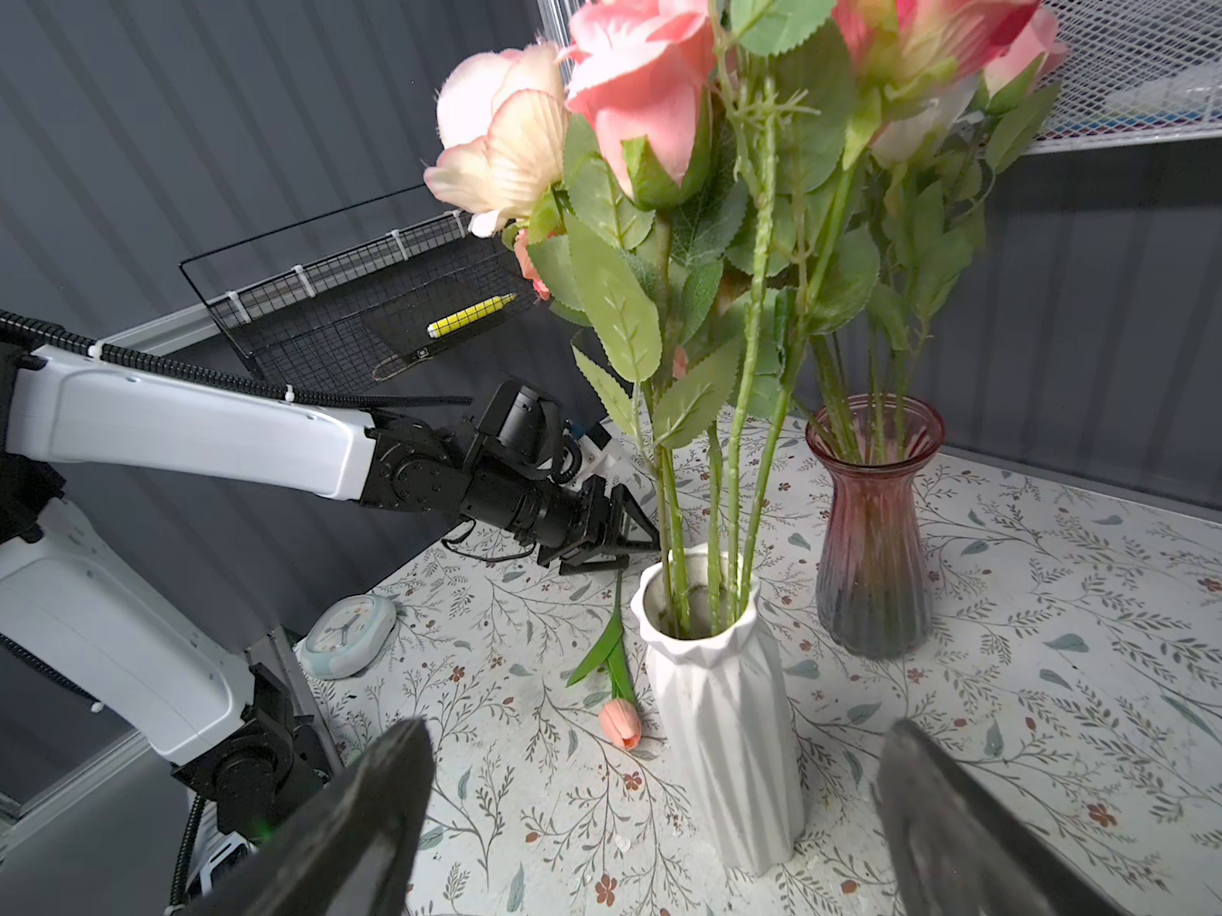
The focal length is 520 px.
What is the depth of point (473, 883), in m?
0.42
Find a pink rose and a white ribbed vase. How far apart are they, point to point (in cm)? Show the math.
Pink rose: pixel (643, 43), depth ≈ 15.6 cm
White ribbed vase: pixel (715, 678), depth ≈ 27.0 cm
Gap across the image ≈ 22.8 cm
Depth gap = 27.0 − 15.6 = 11.4 cm
Distance = √(gap across the image² + depth gap²) = √(22.8² + 11.4²) = 25.5 cm
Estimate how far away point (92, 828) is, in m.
0.54
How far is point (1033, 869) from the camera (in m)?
0.06
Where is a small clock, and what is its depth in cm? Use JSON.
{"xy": [338, 649], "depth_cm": 61.7}
